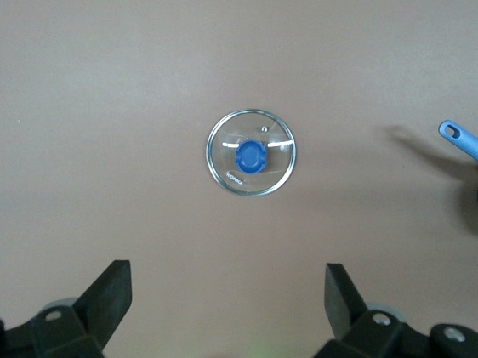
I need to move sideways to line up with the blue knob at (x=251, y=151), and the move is 1.3 centimetres to the right.
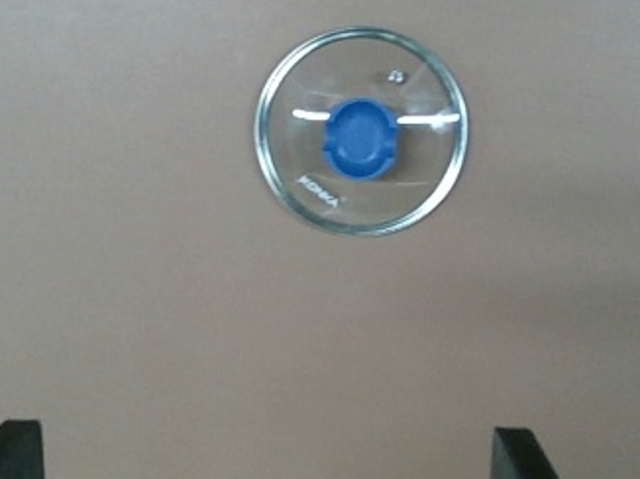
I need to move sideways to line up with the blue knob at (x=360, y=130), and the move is 4.3 centimetres to the right.
